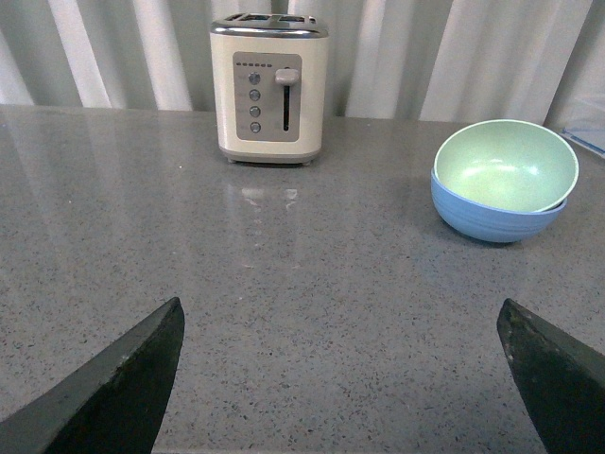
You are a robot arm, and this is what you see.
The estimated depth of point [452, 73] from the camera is 733 millimeters.
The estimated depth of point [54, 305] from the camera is 303 millimeters.
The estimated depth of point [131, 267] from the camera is 348 millimeters.
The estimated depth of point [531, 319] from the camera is 89 millimeters.
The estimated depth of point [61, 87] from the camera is 781 millimeters.
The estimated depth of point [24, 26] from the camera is 708 millimeters.
